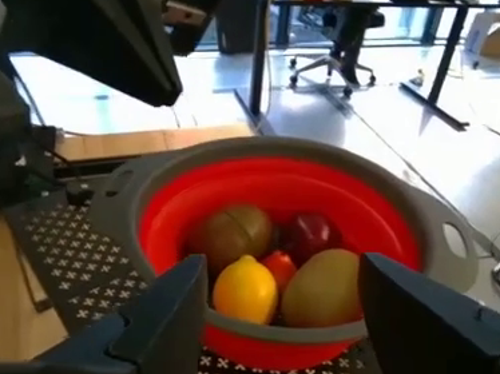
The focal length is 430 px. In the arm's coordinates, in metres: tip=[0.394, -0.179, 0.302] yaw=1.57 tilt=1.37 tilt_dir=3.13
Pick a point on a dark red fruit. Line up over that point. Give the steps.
Dark red fruit: pixel (308, 235)
Spot straight below the gripper: below the picture
Error right in the picture ≈ 0.040 m
Error up in the picture ≈ 0.171 m
Picture right, in the arm's axes = (cos(yaw), sin(yaw)) = (cos(1.57), sin(1.57)) = (0.001, 1.000)
Picture up, in the arm's axes = (-sin(yaw), cos(yaw)) = (-1.000, 0.001)
Move = error right · picture right + error up · picture up = 0.040 · (0.001, 1.000) + 0.171 · (-1.000, 0.001) = (-0.171, 0.040) m
Goal = tip + move = (0.394, -0.179) + (-0.171, 0.040) = (0.223, -0.139) m
Length of the move = √((-0.171)² + 0.040²) = 0.176 m
Lined up before moving (within 0.02 m)? 0.176 ≥ 0.02, so no
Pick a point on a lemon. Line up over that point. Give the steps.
Lemon: pixel (243, 289)
Spot straight below the gripper: below the picture
Error right in the picture ≈ -0.007 m
Error up in the picture ≈ 0.115 m
Picture right, in the arm's axes = (cos(yaw), sin(yaw)) = (cos(1.57), sin(1.57)) = (0.001, 1.000)
Picture up, in the arm's axes = (-sin(yaw), cos(yaw)) = (-1.000, 0.001)
Move = error right · picture right + error up · picture up = -0.007 · (0.001, 1.000) + 0.115 · (-1.000, 0.001) = (-0.115, -0.007) m
Goal = tip + move = (0.394, -0.179) + (-0.115, -0.007) = (0.279, -0.186) m
Length of the move = √((-0.115)² + (-0.007)²) = 0.115 m
Lined up before moving (within 0.02 m)? 0.115 ≥ 0.02, so no
